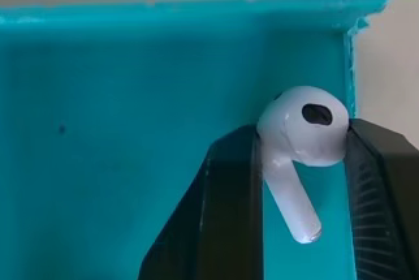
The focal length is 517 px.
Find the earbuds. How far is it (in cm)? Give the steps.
Pixel: (301, 134)
Opposite edges: (279, 208), (317, 87)
Size in pixels = sqrt((317 - 279)**2 + (208 - 87)**2) = 127 px
Actual size ~ 2.5 cm
Distance from the camera = focal length * actual size / size in pixels = 517 * 2.5 / 127 = 10.2 cm
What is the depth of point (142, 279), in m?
0.064
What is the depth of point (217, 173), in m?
0.074
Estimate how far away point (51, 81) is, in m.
0.108
